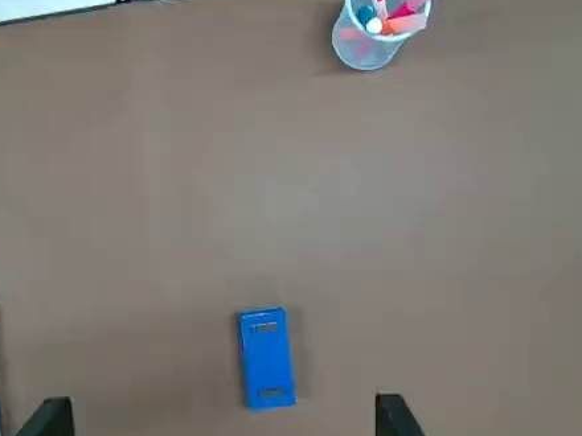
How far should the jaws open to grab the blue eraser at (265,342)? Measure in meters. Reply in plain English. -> In reality, the blue eraser at (265,342) is 0.053 meters wide.
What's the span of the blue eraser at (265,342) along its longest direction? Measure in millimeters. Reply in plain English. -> The estimate for the length of the blue eraser at (265,342) is 110 millimeters.
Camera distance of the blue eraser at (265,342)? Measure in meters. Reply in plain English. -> Along the camera's viewing axis, the blue eraser at (265,342) is 0.569 meters out.
